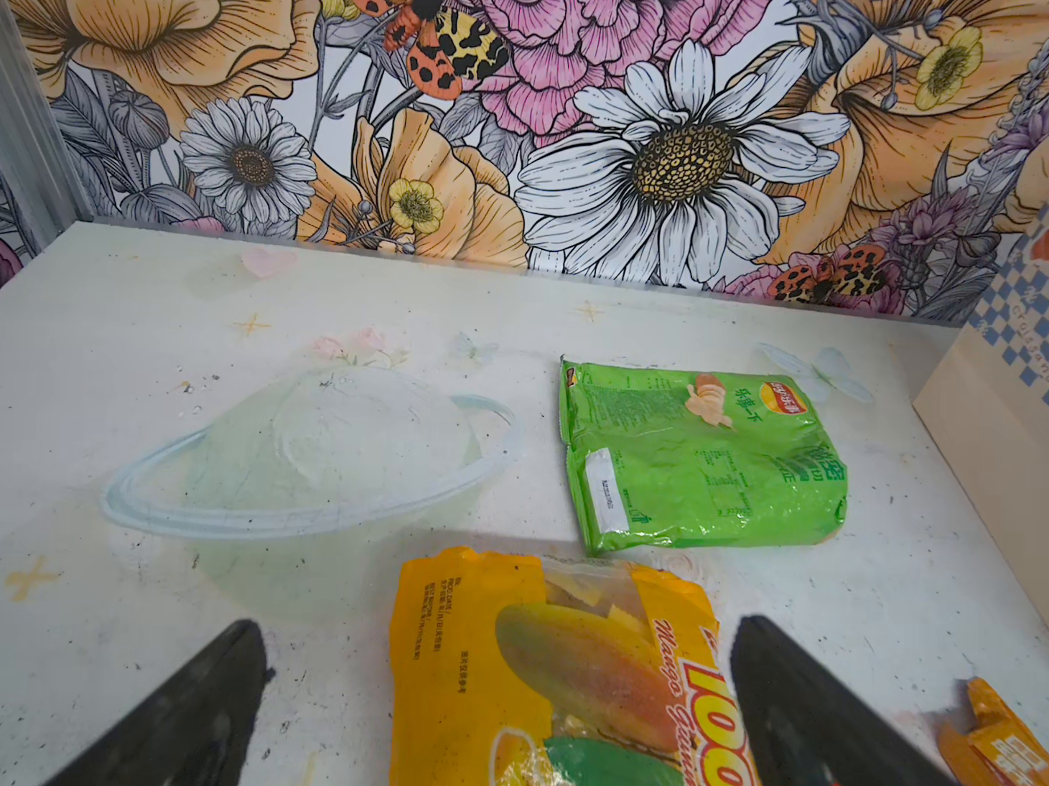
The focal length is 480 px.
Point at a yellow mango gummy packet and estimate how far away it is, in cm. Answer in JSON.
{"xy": [570, 713], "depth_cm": 20.1}
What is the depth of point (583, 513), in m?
0.337
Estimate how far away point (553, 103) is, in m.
0.472
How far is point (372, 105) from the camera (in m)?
0.465
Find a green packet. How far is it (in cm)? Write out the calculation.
Position in the image: (704, 459)
Opposite edges: (566, 458), (832, 445)
Apparent size = sqrt((832 - 566)^2 + (458 - 445)^2) = 266 px
Actual size ≈ 20.5 cm
Distance from the camera = focal length * actual size / apparent size = 480 * 20.5 / 266 = 37.0 cm
